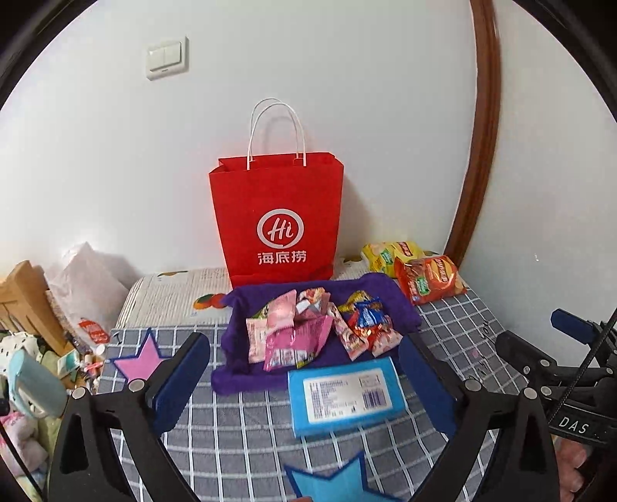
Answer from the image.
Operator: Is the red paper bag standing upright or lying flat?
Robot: Standing upright
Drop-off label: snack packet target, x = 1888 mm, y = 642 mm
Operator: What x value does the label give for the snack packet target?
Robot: The label gives an x value of 1888 mm.
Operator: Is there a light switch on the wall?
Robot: Yes, there is.
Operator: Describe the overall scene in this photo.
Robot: A table with a dark checked cover stands against a white wall, holding a red paper bag, a purple cloth with snack packets on it, and a blue and white pack. Star shapes lie on the table, and assorted items are piled at the left. Black gripper parts with blue pads reach in from the bottom and right.
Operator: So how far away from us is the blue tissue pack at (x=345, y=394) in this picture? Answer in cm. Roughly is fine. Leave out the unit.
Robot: 28
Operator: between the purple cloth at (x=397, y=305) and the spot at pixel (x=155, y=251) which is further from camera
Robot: spot at pixel (x=155, y=251)
